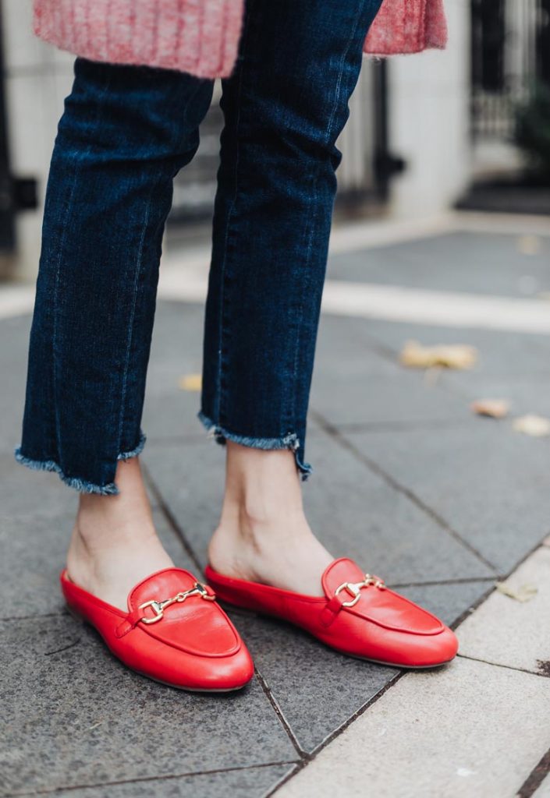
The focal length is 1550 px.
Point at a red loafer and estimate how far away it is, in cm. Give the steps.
Position in the image: (351, 616)
Edge pixels: (204, 572), (456, 646)
Span in the image = sqrt((456 - 204)**2 + (646 - 572)**2) = 263 px
Physical span ~ 23.5 cm
Distance from the camera = focal length * physical span / span in the image = 1550 * 23.5 / 263 = 138.5 cm
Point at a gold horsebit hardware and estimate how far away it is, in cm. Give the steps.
Position in the image: (174, 600)
Edge pixels: (140, 618), (205, 589)
Span in the image = sqrt((205 - 140)**2 + (618 - 589)**2) = 71 px
Physical span ~ 6.3 cm
Distance from the camera = focal length * physical span / span in the image = 1550 * 6.3 / 71 = 137.5 cm
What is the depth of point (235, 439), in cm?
142.5
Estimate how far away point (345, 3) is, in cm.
131.6
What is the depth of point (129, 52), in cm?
122.0
